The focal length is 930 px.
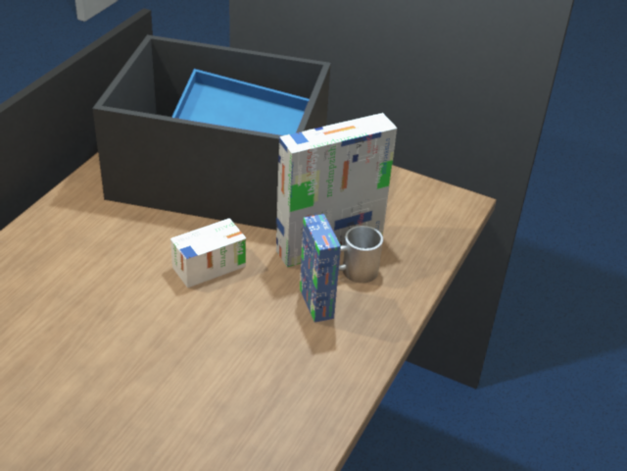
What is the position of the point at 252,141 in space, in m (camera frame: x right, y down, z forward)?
(-0.114, -0.174, 1.721)

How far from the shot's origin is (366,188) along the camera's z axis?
172.9 cm

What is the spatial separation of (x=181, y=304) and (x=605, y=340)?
1.71 metres

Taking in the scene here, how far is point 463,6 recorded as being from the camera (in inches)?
80.96

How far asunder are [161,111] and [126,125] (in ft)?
1.08

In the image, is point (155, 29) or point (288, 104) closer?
point (288, 104)

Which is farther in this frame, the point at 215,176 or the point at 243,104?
the point at 243,104

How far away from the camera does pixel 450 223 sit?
189.1 cm

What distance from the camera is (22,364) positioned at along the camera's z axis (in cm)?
154.9

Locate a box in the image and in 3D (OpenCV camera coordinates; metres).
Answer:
(333,180), at (0.036, -0.100, 1.676)

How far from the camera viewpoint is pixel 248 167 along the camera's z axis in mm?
1761

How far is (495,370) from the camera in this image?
9.172 feet

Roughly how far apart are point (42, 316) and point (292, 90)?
0.71m

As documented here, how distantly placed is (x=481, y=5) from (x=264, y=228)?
0.70 meters

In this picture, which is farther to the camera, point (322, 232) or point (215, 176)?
point (215, 176)

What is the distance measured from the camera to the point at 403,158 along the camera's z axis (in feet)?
7.79

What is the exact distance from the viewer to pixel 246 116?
1944 millimetres

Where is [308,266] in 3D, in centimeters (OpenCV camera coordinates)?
(-0.9, 5.4, 163.3)
